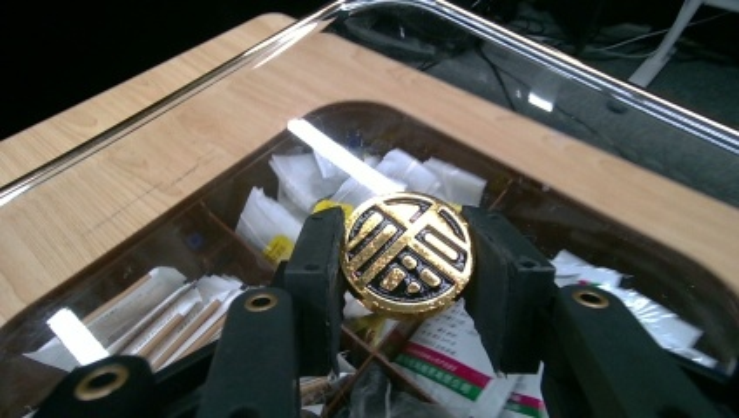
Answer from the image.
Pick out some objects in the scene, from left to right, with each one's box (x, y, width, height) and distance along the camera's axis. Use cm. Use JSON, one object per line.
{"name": "transparent plastic lid", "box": [0, 2, 739, 414], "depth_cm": 19.0}
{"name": "brown compartment tray", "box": [0, 103, 739, 313], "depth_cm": 21.1}
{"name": "white paper packet", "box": [235, 188, 67, 75], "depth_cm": 21.2}
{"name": "white paper packet", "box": [268, 152, 79, 64], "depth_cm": 23.2}
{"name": "white paper packet", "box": [375, 148, 66, 49], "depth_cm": 23.8}
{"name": "white paper packet", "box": [394, 300, 125, 118], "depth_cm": 17.5}
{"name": "white paper packet", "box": [424, 157, 62, 49], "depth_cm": 23.0}
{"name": "white paper packet", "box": [551, 251, 165, 116], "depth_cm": 17.7}

